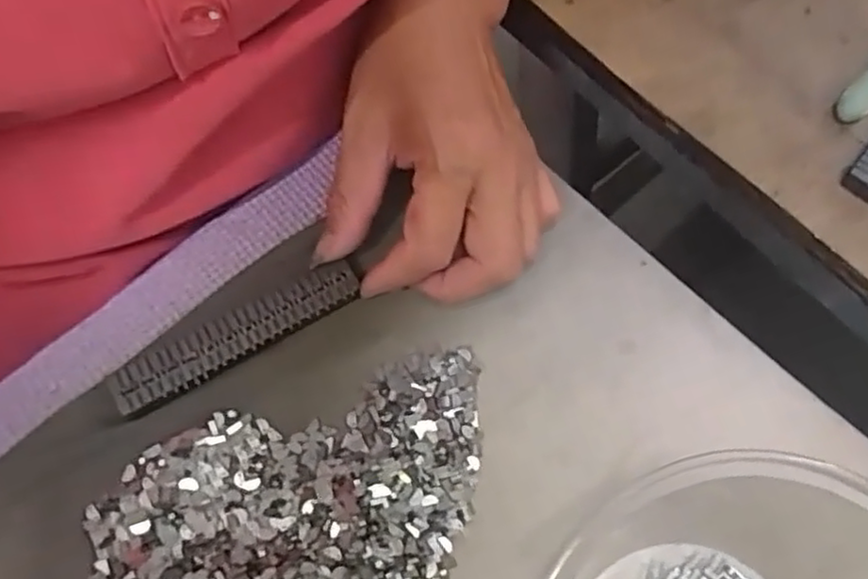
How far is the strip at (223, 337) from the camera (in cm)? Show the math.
Opposite edges: (114, 402), (358, 274)
True size ≈ 10.8 cm
Apparent size = √((358 - 114)² + (402 - 274)²) = 276 px
Focal length ≈ 690 px
Depth = focal length · true size / apparent size = 690 · 10.8 / 276 = 27.0 cm
